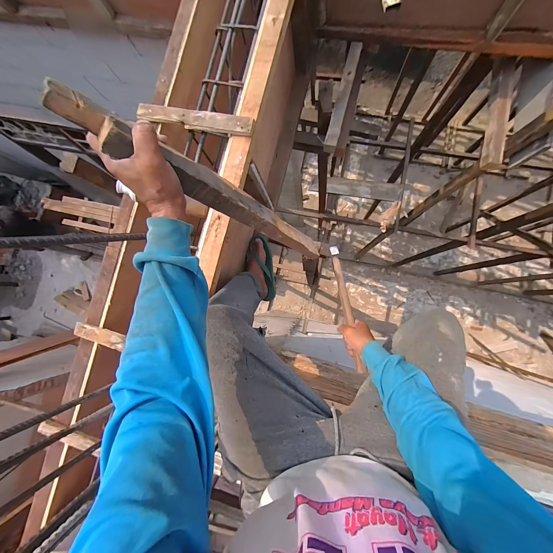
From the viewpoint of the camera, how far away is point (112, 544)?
18.3 cm

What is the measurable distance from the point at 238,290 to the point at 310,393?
32.0cm

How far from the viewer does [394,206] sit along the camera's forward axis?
66.6cm

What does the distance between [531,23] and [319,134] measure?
0.94 meters

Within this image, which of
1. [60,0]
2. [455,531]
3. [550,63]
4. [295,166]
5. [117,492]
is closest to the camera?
[117,492]

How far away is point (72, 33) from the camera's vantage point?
130.5cm

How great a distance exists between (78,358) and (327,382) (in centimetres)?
73.6

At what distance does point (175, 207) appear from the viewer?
0.32 meters

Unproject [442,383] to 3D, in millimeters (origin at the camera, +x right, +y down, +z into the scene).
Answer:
(321, 207, 465)

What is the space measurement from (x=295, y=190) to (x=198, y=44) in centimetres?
195.7

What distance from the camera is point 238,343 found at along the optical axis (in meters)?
0.47

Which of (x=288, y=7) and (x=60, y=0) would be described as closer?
(x=288, y=7)

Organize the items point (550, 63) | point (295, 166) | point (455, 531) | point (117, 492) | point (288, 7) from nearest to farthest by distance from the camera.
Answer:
point (117, 492), point (455, 531), point (288, 7), point (550, 63), point (295, 166)

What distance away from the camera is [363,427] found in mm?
447

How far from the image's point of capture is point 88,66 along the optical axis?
153.2cm

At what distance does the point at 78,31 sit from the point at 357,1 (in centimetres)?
147.8

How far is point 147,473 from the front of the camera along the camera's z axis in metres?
0.22

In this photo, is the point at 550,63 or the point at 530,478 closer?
the point at 530,478

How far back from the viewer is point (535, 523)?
0.24 metres

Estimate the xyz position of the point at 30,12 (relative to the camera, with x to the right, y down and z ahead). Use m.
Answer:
(-1.224, -1.312, 1.197)

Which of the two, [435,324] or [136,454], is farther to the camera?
[435,324]

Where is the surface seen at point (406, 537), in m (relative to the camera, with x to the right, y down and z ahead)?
(0.129, 0.259, 0.240)

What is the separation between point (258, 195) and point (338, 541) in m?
0.75
